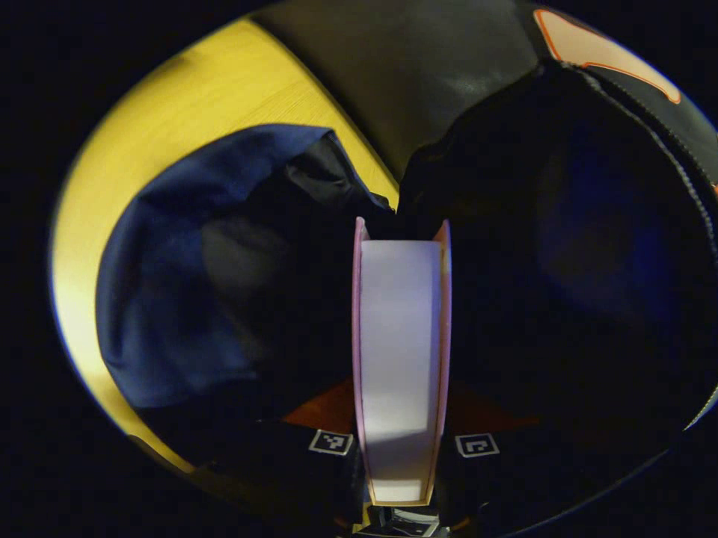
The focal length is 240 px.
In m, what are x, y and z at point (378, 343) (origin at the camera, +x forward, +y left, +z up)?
(0.076, -0.006, -0.028)

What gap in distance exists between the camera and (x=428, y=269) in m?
0.08

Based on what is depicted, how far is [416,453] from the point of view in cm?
6.7

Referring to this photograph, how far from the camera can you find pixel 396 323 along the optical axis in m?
0.08

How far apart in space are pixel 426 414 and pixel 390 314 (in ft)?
0.15

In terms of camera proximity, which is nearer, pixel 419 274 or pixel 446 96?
pixel 419 274

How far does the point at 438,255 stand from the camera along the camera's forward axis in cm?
7.6

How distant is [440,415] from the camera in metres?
0.07

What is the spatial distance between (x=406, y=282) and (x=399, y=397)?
0.05 meters

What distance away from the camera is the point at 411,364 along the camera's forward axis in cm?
7.3

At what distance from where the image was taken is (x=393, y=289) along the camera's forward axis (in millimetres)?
78

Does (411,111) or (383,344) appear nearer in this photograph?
(383,344)

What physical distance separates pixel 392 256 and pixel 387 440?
8.0 cm

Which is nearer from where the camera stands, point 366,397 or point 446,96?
point 366,397

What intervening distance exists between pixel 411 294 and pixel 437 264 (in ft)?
0.05

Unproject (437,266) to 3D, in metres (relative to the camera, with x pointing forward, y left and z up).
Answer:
(0.076, -0.026, 0.001)

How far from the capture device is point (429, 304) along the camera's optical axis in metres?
0.07
